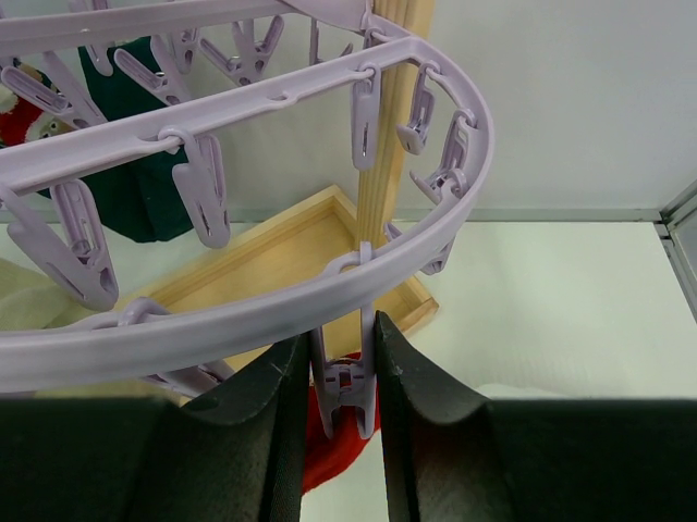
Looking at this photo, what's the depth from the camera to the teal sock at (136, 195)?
44.1 cm

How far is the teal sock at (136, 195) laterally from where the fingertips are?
21.6 cm left

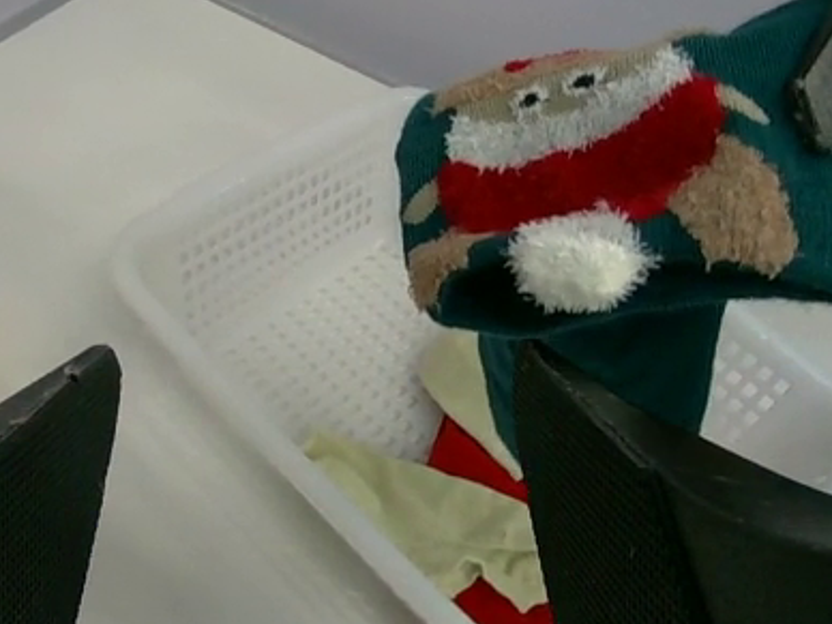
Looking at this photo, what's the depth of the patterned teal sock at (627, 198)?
13.8 cm

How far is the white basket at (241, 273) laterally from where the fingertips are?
4.4 cm left

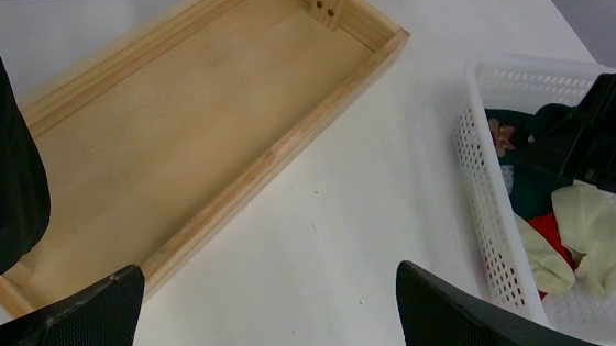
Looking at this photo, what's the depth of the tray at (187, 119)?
51.8 cm

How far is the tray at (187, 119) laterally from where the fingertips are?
9.7 cm left

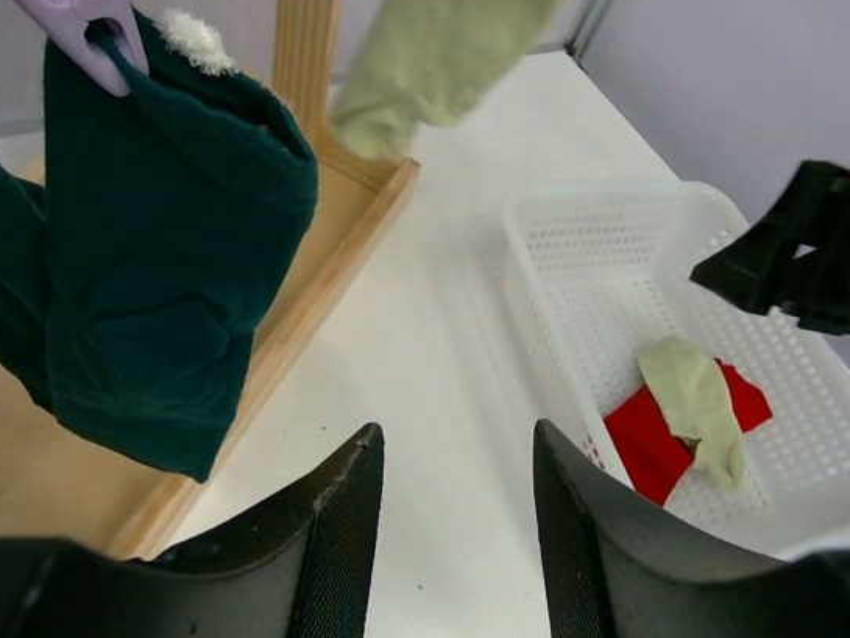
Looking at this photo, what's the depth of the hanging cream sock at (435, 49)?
30.7 cm

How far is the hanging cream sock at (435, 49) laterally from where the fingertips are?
1.0 cm left

